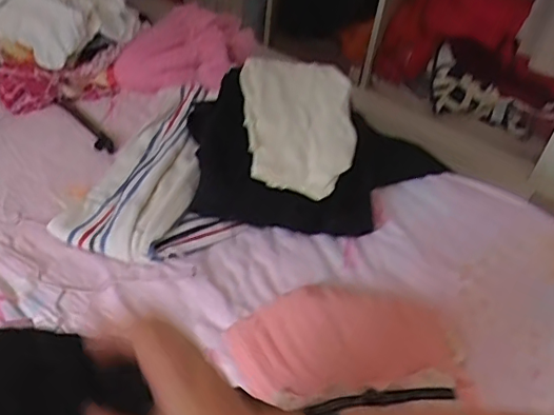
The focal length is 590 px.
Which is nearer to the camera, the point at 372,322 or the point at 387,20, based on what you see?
the point at 372,322

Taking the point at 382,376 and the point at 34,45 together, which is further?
the point at 34,45

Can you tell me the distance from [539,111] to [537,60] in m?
0.323

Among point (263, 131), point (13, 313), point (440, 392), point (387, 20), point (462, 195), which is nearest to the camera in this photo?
point (440, 392)

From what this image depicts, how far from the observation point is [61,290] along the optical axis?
939mm

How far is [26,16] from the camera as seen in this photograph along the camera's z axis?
116.5 centimetres

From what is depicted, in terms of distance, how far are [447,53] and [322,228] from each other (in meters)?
1.069

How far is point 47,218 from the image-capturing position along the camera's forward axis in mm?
1031

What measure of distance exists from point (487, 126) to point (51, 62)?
4.314ft

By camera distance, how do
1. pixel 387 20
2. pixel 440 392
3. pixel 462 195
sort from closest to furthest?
pixel 440 392 → pixel 462 195 → pixel 387 20

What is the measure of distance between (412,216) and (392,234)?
58 millimetres

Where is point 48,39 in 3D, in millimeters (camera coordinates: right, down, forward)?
(-450, -332, 1172)

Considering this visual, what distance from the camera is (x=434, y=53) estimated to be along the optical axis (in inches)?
75.89

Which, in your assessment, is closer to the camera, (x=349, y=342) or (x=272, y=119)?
(x=349, y=342)

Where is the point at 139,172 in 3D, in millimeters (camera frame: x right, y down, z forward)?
(-255, -66, 1102)

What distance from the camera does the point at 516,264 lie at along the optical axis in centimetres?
105.2

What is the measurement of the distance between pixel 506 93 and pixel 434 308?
1.184m

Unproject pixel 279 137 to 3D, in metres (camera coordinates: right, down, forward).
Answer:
(0.005, -0.122, 1.031)

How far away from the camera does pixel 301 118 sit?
1.061 meters

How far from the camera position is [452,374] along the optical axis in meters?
0.847

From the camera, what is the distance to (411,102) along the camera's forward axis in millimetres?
1952

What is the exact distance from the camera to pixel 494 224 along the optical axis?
1108 mm

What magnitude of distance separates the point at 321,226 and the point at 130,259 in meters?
0.334
